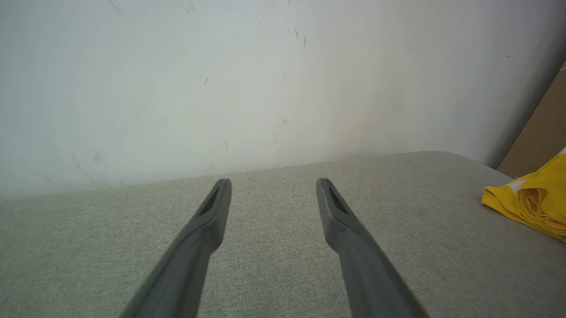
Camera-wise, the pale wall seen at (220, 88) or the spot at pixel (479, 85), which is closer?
pale wall seen at (220, 88)

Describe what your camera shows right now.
My two dark gripper fingers reach in over a grey, fabric-like surface with nothing between them. A scuffed, pale wall stands behind it. At the right edge there is a crumpled yellow item, with part of a brown panel behind it.

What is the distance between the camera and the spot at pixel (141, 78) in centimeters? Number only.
35.1

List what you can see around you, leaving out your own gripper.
Grey surface, white wall, yellow crumpled item, brown panel

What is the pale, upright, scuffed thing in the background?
A wall

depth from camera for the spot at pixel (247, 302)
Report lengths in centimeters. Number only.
16.3

